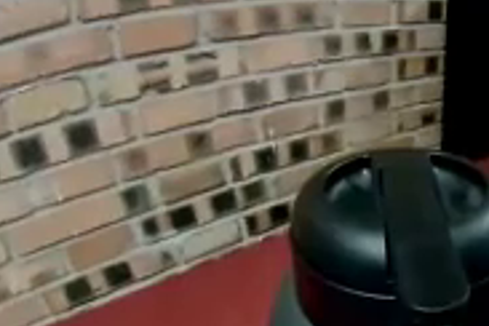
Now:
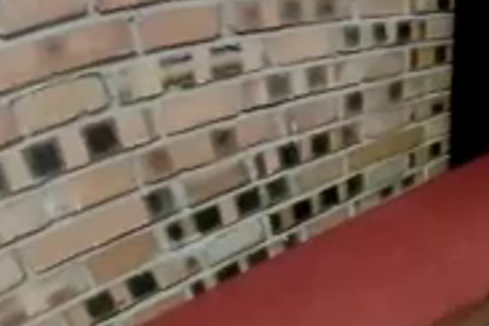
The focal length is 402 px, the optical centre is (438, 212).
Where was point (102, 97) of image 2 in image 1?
[83, 99]
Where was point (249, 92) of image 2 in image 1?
[226, 97]
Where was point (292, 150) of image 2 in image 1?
[269, 155]
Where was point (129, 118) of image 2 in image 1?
[108, 119]
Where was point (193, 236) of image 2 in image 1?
[168, 232]
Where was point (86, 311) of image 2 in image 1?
[65, 294]
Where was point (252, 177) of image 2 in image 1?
[228, 179]
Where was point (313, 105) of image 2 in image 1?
[292, 112]
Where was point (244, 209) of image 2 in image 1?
[220, 209]
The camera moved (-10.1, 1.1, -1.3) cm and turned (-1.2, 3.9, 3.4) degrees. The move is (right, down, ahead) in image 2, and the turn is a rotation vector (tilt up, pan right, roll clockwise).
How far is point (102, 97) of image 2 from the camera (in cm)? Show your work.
In image 1: (83, 99)
Lens distortion: too large to triangulate
Estimated depth ≈ 42.1 cm
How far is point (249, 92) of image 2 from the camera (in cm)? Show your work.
In image 1: (226, 97)
Lens distortion: too large to triangulate
Estimated depth ≈ 58.5 cm
